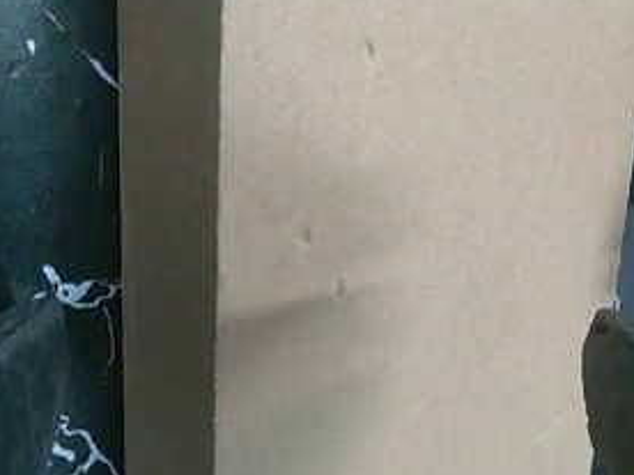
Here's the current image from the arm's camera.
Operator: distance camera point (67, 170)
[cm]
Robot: 15.3cm
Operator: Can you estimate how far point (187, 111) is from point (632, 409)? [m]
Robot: 0.078m
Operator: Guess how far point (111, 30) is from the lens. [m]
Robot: 0.153m
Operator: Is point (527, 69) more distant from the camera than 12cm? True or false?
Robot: true
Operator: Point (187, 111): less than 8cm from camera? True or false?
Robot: false
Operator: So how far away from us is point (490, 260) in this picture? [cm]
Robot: 19.0cm
